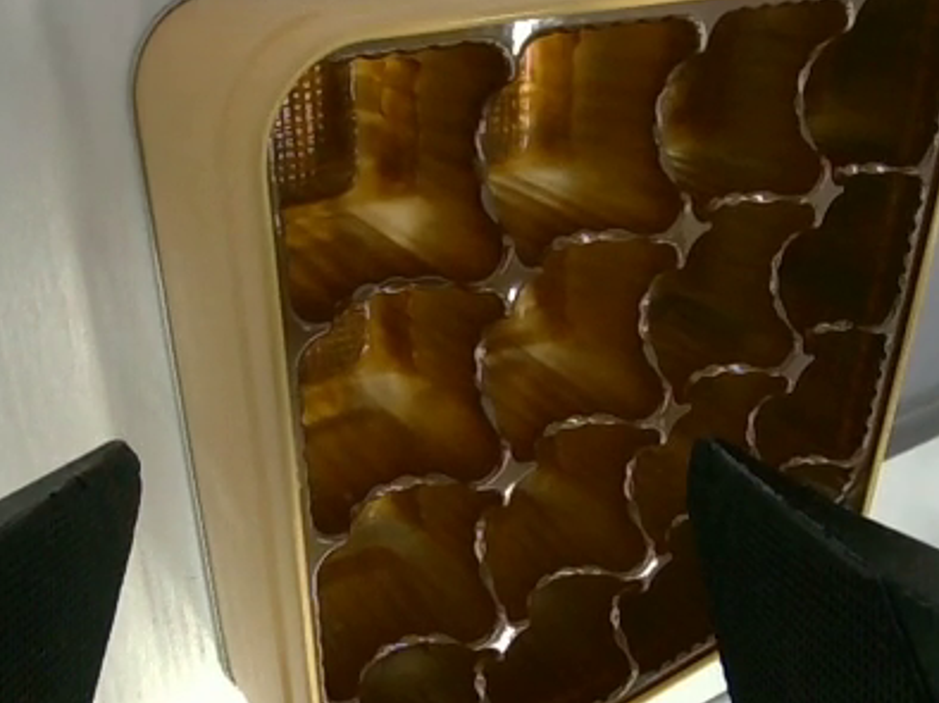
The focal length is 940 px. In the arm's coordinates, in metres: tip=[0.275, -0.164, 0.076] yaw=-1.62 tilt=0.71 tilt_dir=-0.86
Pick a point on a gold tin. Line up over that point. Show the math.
Gold tin: pixel (418, 232)
Going straight down, the gripper lands at: (239, 310)
Offset right in the image ≈ 0.030 m
Offset up in the image ≈ 0.020 m
Image right, in the arm's axes = (cos(yaw), sin(yaw)) = (cos(-1.62), sin(-1.62)) = (-0.049, -0.999)
Image up, in the arm's axes = (-sin(yaw), cos(yaw)) = (0.999, -0.049)
Move = offset right * image right + offset up * image up = 0.030 * (-0.049, -0.999) + 0.020 * (0.999, -0.049) = (0.019, -0.031) m
New position = tip + move = (0.275, -0.164) + (0.019, -0.031) = (0.294, -0.195) m
Distance to move = sqrt(0.019^2 + (-0.031)^2) = 0.036 m
Lined up before moving (within 0.02 m)? 0.036 >= 0.02, so no
